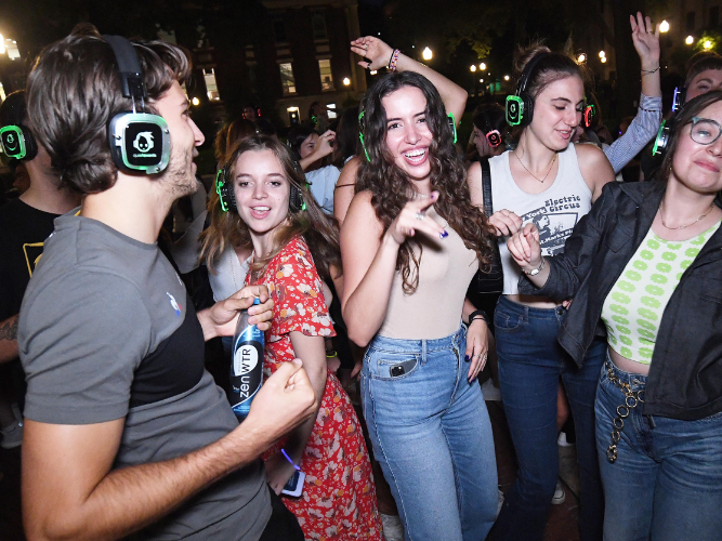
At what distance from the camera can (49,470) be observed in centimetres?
115

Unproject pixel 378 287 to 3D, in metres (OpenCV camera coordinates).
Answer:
(0.07, 0.06, 1.82)

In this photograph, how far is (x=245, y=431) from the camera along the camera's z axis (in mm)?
1378

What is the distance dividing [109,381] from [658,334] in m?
1.84

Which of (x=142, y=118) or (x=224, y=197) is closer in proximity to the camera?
(x=142, y=118)

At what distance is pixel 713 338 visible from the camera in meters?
1.70

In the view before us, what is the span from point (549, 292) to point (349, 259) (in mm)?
865

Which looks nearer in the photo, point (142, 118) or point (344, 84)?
point (142, 118)

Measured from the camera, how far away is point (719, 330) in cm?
169

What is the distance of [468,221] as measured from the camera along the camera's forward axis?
2.20 meters

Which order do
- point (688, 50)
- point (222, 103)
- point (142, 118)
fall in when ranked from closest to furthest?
1. point (142, 118)
2. point (688, 50)
3. point (222, 103)

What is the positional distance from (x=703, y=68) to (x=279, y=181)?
9.72 feet

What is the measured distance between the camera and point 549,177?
2.48 m

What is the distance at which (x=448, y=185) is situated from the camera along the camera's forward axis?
2.26 meters

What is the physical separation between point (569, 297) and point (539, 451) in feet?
2.83

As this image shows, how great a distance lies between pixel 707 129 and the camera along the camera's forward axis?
5.67 ft

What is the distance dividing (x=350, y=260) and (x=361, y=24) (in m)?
55.7

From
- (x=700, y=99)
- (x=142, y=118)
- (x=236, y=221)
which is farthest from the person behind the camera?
(x=236, y=221)

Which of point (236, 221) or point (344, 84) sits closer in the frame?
point (236, 221)

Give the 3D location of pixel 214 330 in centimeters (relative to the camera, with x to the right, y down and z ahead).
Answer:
(-57, 24, 202)

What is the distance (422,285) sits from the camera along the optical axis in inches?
81.3

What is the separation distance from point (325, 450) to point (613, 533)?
52.4 inches

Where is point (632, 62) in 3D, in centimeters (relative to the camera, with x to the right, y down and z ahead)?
(726, -557, 1210)
